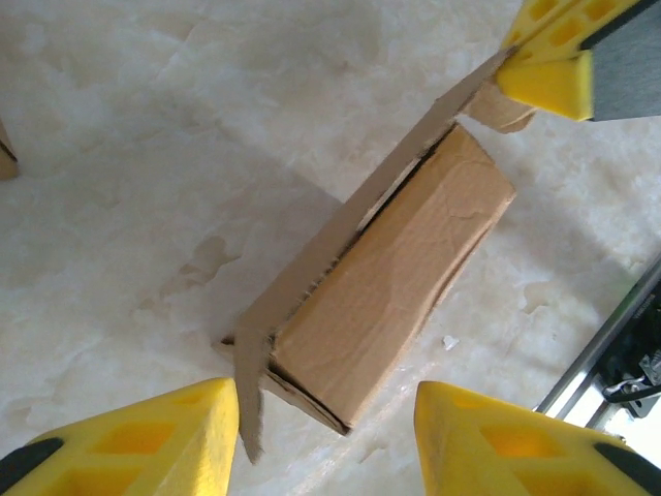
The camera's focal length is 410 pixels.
The depth of the point at (171, 225) is 30 centimetres.
In camera coordinates, the point at (457, 154) has a depth of 18 centimetres.
Between the point at (546, 288) and the point at (195, 426), the greater distance from the camera belongs to the point at (546, 288).
Of the point at (418, 115) and the point at (75, 284), the more remote from the camera is the point at (418, 115).
